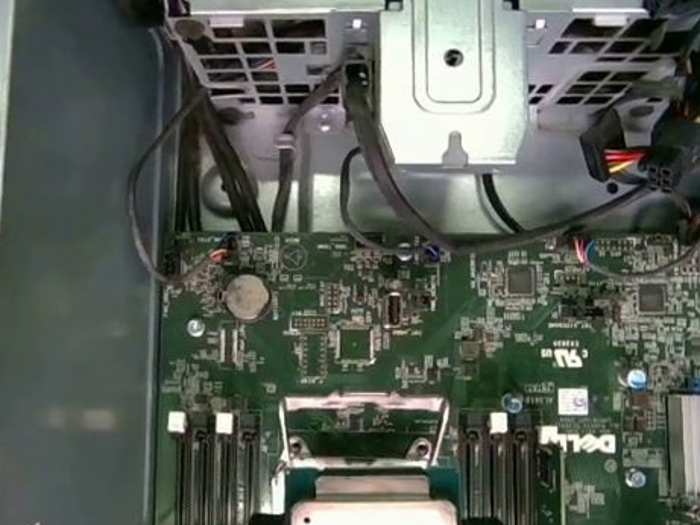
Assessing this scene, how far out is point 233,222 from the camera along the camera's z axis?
0.29 m

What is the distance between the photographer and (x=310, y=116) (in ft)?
0.96

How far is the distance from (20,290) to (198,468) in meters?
0.14

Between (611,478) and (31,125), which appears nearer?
(31,125)

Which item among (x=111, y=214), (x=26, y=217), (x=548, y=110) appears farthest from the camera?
(x=548, y=110)

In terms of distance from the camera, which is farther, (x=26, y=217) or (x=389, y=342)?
(x=389, y=342)

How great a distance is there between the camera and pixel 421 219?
0.23 meters

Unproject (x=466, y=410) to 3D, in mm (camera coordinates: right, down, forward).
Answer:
(51, 66, 267)

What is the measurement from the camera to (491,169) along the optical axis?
20.4 cm

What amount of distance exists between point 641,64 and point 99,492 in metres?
0.26

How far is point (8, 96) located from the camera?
5.08 inches

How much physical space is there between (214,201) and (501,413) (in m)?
0.17

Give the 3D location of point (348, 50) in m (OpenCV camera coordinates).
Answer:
(-0.001, -0.081, 0.230)

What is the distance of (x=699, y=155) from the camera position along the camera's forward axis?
0.20m

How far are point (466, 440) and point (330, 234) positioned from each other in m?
0.11

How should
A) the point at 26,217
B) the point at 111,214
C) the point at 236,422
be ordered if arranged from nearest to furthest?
the point at 26,217
the point at 111,214
the point at 236,422

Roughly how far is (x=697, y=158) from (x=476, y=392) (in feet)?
0.42

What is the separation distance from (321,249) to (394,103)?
0.09 meters

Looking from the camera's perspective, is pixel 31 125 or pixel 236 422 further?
pixel 236 422

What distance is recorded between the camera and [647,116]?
26.9cm

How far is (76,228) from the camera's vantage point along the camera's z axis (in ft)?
0.61

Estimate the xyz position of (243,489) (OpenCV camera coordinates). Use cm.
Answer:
(-4.7, 10.0, 26.0)

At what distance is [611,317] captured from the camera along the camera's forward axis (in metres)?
0.27
